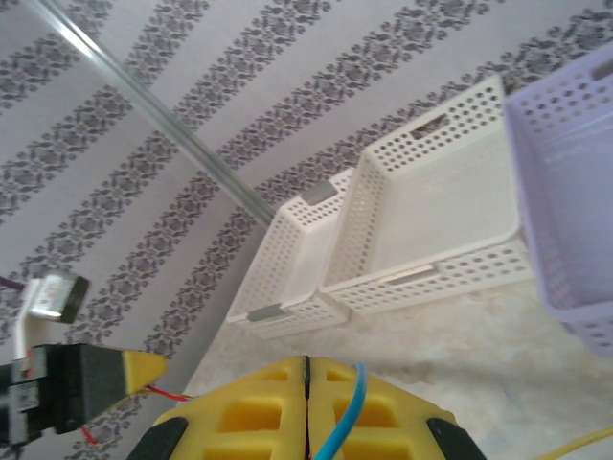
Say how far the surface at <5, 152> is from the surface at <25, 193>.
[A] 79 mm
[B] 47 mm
A
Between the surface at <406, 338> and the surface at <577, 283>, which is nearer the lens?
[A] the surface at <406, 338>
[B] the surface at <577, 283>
B
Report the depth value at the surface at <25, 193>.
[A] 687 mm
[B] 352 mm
A
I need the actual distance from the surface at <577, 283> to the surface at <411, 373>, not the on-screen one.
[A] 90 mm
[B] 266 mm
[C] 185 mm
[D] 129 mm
C
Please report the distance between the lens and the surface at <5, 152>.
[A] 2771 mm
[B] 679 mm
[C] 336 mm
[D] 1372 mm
B
